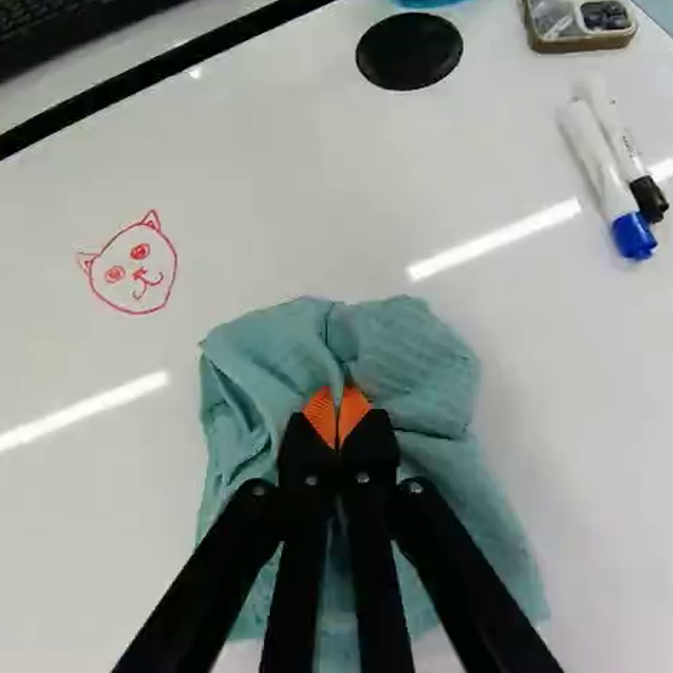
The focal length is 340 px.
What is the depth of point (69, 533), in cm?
22.3
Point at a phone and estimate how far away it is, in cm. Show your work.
Location: (568, 19)
Edges: (524, 18), (636, 18)
Apparent span = 636 − 524 = 112 px
True span ≈ 8.7 cm
Depth = focal length × true span / apparent span = 340 × 8.7 / 112 = 26.4 cm
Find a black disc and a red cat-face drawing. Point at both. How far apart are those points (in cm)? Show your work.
Black disc: pixel (409, 49), depth ≈ 29.0 cm
Red cat-face drawing: pixel (131, 274), depth ≈ 27.2 cm
Offset across the image ≈ 30.1 cm
Depth offset = 29.0 − 27.2 = 1.8 cm
Total distance = √(offset across the image² + depth offset²) = √(30.1² + 1.8²) = 30.2 cm
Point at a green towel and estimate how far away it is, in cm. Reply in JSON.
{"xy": [266, 360], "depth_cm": 19.4}
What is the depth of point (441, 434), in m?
0.172
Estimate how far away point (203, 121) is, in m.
0.304
